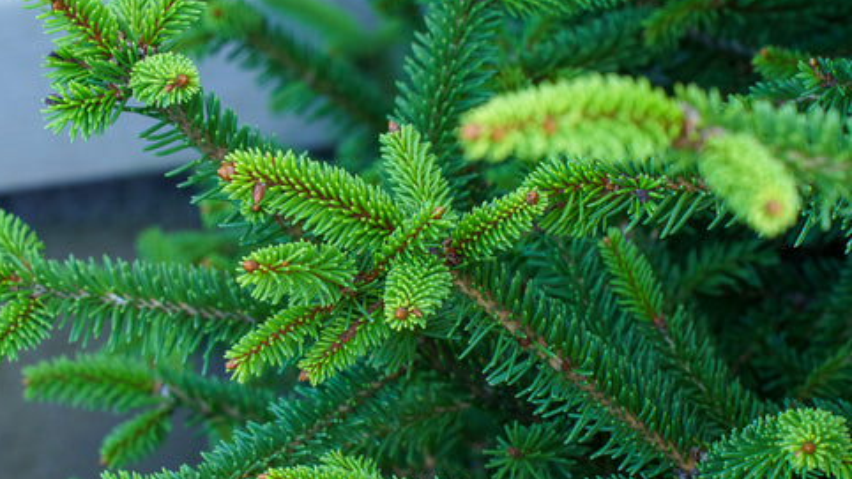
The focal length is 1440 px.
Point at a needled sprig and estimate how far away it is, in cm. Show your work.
Pixel: (637, 140)
Endpoints: (471, 112), (796, 179)
Size in the image = √((796 − 471)² + (179 − 112)²) = 332 px
Real size ≈ 7.7 cm
Depth = focal length × real size ÷ size in the image = 1440 × 7.7 ÷ 332 = 33.4 cm
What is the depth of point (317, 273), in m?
0.45
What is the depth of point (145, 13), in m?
0.46
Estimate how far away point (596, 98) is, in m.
0.33
